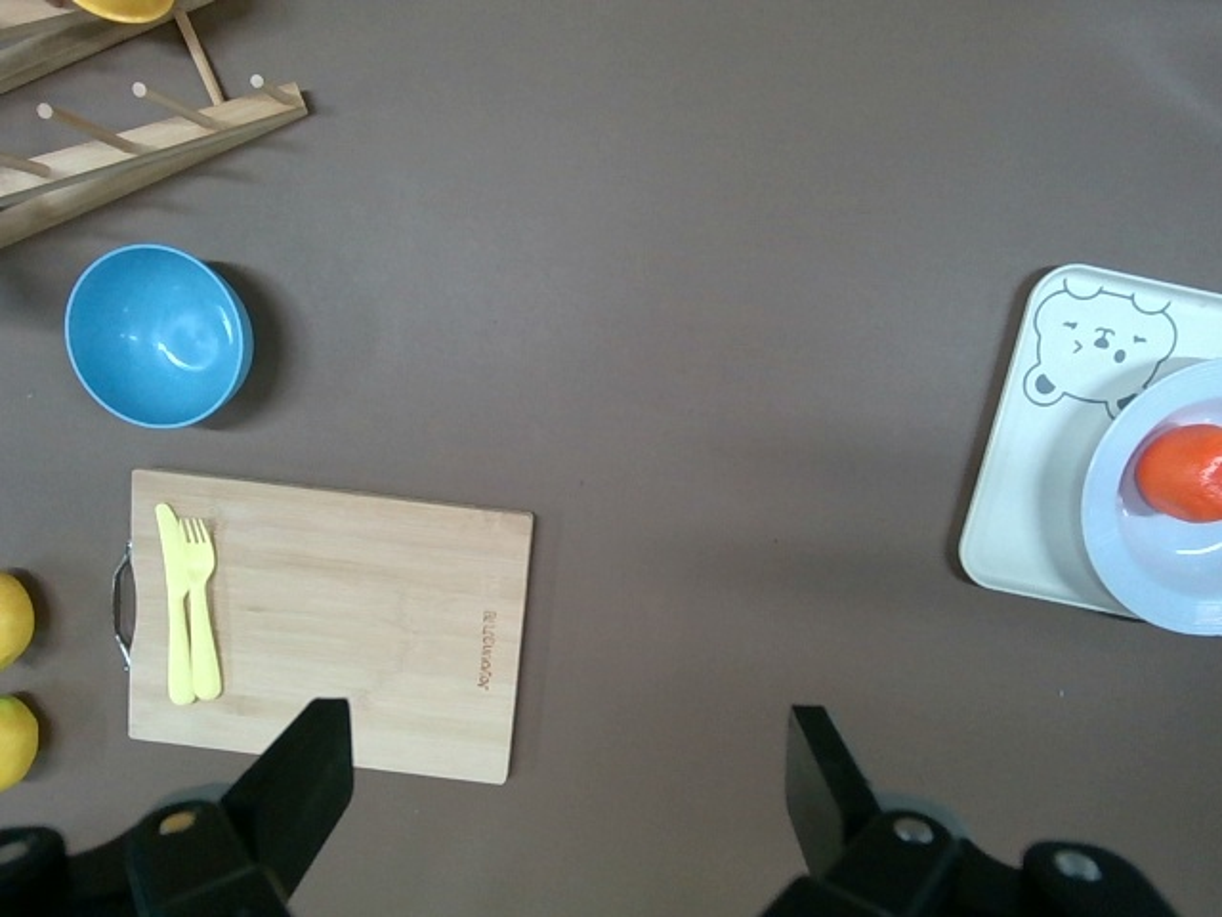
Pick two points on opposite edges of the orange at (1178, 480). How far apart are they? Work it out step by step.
Real span ≈ 7.0 cm
Edge pixels: (1178, 426), (1178, 518)
Span in pixels = 518 - 426 = 92 px
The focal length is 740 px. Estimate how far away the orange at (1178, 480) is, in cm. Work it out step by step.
Depth = focal length × real span / span in pixels = 740 × 7.0 / 92 = 56.3 cm
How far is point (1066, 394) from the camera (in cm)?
58.7
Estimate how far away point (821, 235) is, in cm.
57.7
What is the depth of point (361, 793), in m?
0.65
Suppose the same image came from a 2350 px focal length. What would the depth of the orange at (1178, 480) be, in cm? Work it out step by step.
Depth = focal length × real span / span in pixels = 2350 × 7.0 / 92 = 178.8 cm
